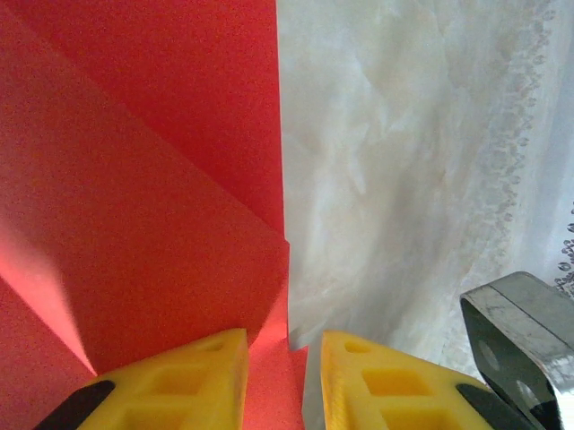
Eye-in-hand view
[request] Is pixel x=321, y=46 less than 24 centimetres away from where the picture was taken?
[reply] Yes
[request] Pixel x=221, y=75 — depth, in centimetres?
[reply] ~7.6 centimetres
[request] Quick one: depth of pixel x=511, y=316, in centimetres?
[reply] ~10.2 centimetres
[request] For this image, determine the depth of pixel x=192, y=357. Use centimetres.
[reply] ~7.3 centimetres
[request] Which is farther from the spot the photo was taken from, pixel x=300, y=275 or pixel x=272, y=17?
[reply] Pixel x=300, y=275
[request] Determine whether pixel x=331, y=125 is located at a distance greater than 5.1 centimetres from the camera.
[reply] Yes
